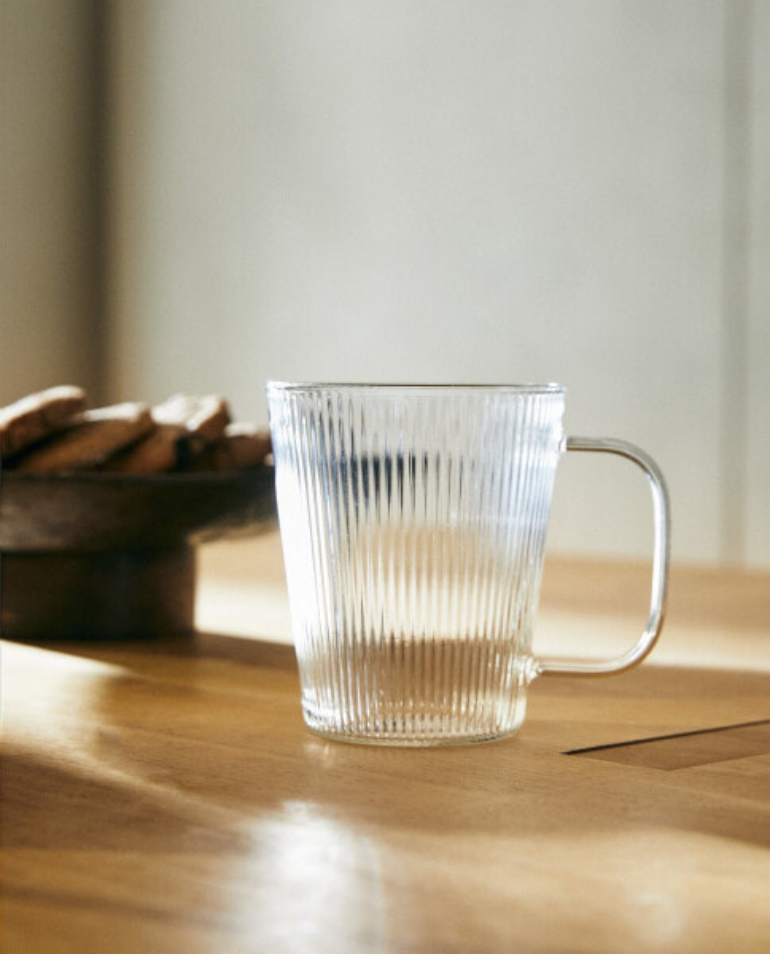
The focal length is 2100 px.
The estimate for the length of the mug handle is 6 centimeters.
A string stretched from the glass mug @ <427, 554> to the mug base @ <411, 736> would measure 5 centimeters.
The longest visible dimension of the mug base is 6 centimeters.
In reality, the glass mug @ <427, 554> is 10 centimeters wide.
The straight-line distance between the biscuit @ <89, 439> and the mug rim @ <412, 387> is 27 centimeters.
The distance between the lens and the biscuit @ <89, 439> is 81 centimeters.
